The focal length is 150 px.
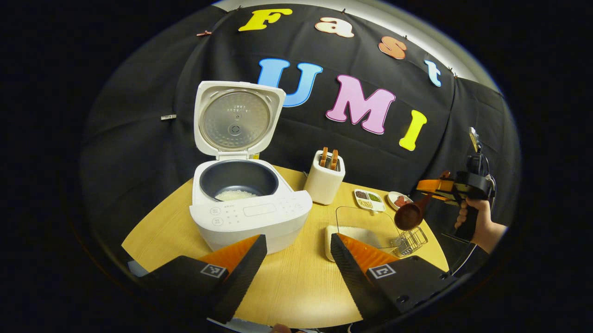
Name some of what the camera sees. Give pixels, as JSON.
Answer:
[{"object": "round wooden desk", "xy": [287, 287]}, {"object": "wire chopstick holder", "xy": [412, 240]}]

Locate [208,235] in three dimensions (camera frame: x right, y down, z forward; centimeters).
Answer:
(-13.5, 11.5, 17.8)

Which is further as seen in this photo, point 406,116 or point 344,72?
point 406,116

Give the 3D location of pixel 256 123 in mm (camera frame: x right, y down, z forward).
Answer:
(-117, -153, 401)

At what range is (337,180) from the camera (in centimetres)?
50.3

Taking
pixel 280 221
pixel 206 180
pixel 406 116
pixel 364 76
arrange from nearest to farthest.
pixel 280 221, pixel 206 180, pixel 364 76, pixel 406 116

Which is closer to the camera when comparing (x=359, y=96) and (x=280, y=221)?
(x=280, y=221)

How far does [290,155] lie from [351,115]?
1.337 feet

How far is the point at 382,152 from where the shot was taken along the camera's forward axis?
30.12 inches

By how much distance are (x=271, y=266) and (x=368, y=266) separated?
303mm

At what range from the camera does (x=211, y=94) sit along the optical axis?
0.887 ft

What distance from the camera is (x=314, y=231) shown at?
0.427 m

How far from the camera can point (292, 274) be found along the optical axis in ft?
0.892

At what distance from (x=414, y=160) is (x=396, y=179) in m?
0.206

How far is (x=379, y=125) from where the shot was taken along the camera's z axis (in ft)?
2.266

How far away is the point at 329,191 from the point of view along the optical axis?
528mm

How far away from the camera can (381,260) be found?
3.07 inches

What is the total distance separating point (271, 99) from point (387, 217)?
2.280 ft
